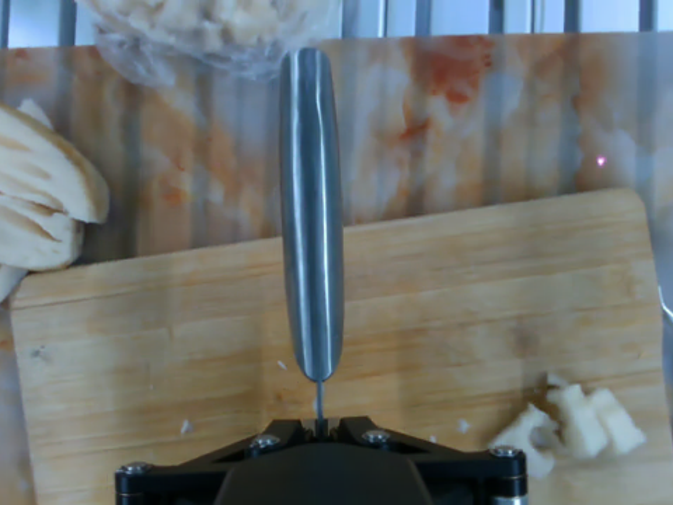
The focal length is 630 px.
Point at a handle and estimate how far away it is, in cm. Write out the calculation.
Pixel: (310, 149)
Edge pixels: (306, 48), (317, 380)
Span in pixels = √((317 - 306)² + (380 - 48)²) = 332 px
True span ≈ 8.6 cm
Depth = focal length × true span / span in pixels = 630 × 8.6 / 332 = 16.3 cm
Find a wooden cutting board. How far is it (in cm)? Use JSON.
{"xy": [504, 293], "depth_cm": 32.7}
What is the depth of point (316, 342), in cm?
16.8
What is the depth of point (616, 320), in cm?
32.3
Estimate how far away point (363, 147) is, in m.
0.352
